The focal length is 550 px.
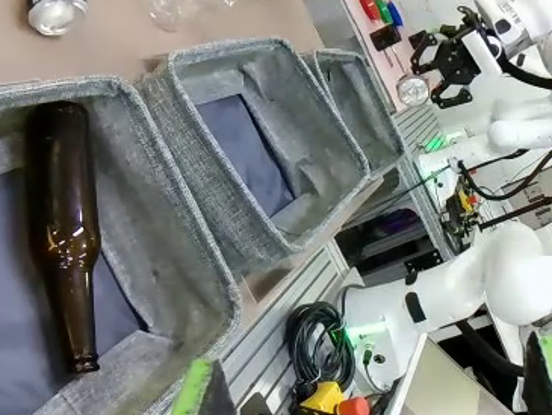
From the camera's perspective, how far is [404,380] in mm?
1040

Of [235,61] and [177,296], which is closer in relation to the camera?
[177,296]

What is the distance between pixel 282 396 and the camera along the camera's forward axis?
2.630 ft

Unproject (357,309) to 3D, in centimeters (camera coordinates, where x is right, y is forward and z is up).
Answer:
(15.1, 101.2, -19.2)

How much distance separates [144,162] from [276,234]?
131 mm

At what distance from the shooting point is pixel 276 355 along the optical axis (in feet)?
2.719

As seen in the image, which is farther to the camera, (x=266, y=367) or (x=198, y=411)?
(x=266, y=367)

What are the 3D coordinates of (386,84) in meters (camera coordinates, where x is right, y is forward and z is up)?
(0.409, 2.006, 0.467)

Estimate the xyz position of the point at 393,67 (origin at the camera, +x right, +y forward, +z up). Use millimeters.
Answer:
(476, 2175, 579)

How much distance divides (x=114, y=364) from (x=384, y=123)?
2.535 feet

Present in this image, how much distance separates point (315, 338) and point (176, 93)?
1.863 ft

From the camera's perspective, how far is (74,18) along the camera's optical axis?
461 mm

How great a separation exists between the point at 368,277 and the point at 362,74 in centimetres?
149.4

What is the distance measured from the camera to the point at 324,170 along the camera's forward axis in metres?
0.752

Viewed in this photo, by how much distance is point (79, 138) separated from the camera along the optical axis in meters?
0.387

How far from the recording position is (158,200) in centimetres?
44.3

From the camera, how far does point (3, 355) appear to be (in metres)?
0.330

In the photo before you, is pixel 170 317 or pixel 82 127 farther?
pixel 170 317

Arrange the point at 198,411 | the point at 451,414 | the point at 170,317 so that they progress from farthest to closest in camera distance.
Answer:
the point at 451,414, the point at 170,317, the point at 198,411

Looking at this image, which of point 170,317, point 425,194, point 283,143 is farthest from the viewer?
point 425,194

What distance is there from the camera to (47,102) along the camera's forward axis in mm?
359

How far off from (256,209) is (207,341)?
0.122 m

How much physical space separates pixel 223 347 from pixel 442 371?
91.9 cm
